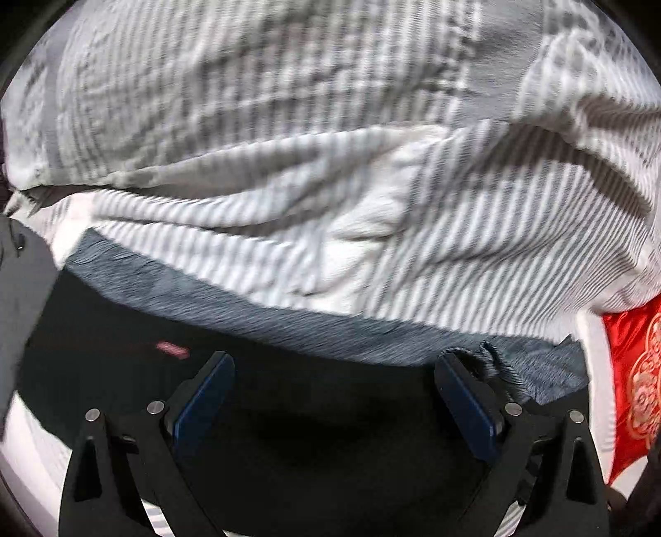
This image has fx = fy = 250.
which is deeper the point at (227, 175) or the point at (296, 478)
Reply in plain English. The point at (227, 175).
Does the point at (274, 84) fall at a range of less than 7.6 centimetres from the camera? no
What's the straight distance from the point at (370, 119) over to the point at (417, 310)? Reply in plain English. I'd say 18.0 centimetres.
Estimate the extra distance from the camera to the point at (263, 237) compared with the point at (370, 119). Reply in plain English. Close to 7.9 centimetres.
